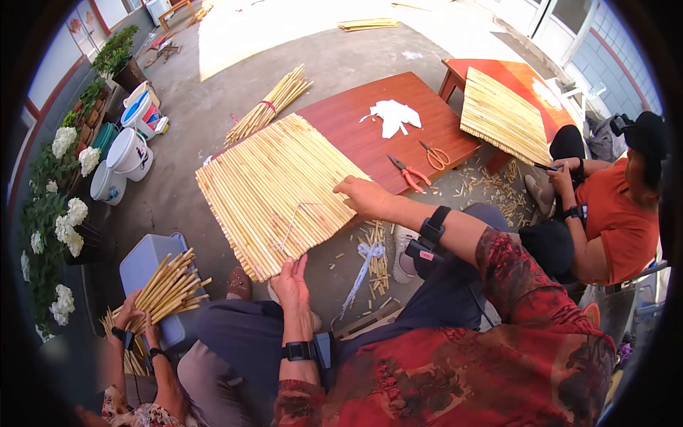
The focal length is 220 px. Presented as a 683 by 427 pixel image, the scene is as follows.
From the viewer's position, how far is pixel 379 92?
74.1cm

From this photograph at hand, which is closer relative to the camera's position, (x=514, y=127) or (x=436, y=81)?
(x=514, y=127)

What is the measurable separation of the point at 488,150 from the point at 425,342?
3.276 feet

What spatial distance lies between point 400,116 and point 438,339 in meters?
0.683

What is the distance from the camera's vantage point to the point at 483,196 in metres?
0.815

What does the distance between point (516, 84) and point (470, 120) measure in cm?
59.0

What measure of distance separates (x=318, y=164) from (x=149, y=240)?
77.5cm

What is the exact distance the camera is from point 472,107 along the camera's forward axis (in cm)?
63.1

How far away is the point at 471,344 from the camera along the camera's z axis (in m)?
0.176

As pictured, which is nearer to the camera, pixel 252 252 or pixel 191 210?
pixel 252 252

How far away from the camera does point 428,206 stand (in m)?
0.346

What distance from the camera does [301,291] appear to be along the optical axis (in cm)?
40.6

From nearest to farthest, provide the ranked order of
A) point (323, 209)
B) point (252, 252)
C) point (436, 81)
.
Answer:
point (252, 252) → point (323, 209) → point (436, 81)

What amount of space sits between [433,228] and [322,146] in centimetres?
44.4

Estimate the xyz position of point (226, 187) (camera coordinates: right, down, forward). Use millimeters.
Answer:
(-316, -67, 538)

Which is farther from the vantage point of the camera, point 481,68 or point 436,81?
point 436,81

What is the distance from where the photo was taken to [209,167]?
57.2cm

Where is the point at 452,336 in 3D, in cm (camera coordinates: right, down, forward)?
(13.5, 15.4, 21.2)

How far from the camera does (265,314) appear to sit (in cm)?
41.0

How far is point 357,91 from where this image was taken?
75.0cm

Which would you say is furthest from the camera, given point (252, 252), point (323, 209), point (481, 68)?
point (481, 68)

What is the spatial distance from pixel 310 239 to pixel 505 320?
411 mm

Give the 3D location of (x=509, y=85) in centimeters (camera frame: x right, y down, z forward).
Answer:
(82.1, -61.9, 70.1)
